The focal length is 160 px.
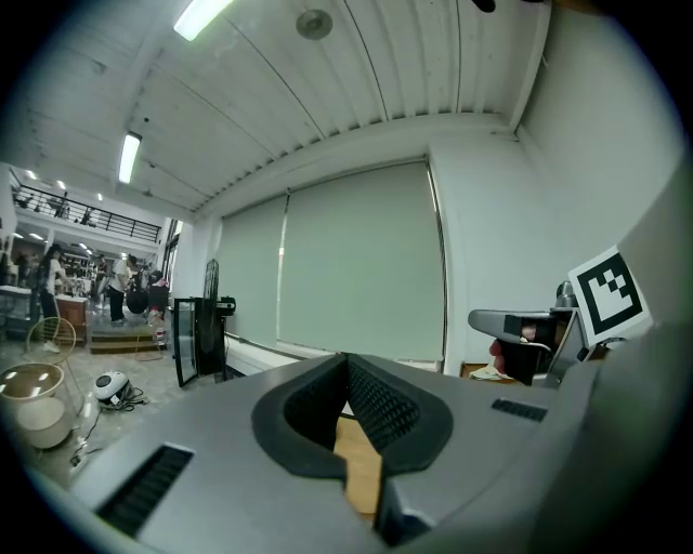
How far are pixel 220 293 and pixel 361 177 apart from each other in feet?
10.183

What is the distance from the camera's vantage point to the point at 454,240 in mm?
1188

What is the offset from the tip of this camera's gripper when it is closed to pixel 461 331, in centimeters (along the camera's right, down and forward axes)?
(85.2, 41.4, 95.9)

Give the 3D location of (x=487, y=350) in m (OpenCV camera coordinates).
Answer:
(1.069, 0.615, 0.970)

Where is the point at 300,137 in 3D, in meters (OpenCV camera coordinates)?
(-0.614, -1.681, 1.701)

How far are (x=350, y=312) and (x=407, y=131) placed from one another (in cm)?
199.7

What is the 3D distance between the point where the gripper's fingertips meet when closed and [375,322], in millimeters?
1517

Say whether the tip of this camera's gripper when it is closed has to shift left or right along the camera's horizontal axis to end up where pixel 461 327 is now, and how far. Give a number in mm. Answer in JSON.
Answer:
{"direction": "right", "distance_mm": 851}

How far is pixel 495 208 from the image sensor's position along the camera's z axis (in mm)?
1085

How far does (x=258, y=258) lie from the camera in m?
2.288

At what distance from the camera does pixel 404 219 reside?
157.7 centimetres

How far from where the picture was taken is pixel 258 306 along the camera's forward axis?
84.72 inches

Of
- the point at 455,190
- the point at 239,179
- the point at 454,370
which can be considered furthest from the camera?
the point at 239,179

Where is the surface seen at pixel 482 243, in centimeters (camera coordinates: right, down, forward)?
(107.2, -21.4, 110.2)

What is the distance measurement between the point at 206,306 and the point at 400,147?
251.7 centimetres

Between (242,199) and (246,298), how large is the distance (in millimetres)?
1724

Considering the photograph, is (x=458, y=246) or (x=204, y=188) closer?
(x=458, y=246)

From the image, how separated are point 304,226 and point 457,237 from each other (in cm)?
169.5

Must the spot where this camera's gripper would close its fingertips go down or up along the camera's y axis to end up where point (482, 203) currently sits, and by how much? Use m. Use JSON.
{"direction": "up", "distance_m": 0.630}

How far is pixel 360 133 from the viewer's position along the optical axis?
155.8cm

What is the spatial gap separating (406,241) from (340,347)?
127.2 centimetres

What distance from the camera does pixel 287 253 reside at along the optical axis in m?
2.060

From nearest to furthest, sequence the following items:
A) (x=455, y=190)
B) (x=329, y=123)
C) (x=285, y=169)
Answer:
(x=455, y=190) < (x=329, y=123) < (x=285, y=169)

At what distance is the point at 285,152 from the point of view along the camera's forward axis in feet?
6.249

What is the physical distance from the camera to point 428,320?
4.488 feet

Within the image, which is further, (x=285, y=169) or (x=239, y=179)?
(x=239, y=179)

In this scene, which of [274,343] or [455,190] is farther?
[274,343]
